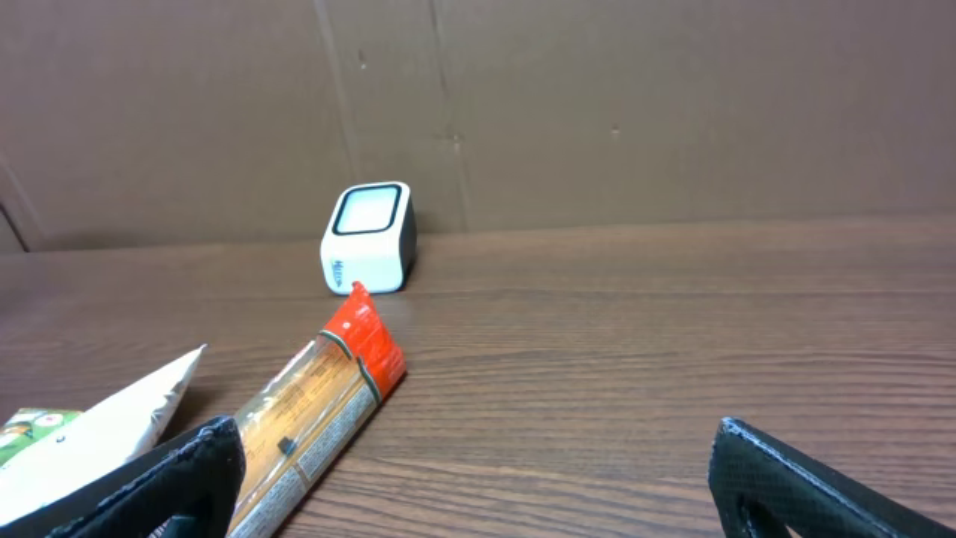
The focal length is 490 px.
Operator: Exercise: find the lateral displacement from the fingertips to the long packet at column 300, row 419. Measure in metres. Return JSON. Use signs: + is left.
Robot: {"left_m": 0.107}
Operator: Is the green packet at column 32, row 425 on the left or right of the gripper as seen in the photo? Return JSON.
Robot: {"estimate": "left"}
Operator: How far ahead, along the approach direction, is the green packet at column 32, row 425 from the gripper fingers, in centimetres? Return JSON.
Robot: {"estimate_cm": 19.9}
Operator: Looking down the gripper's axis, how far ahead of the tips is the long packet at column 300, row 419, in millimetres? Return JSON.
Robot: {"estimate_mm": 159}
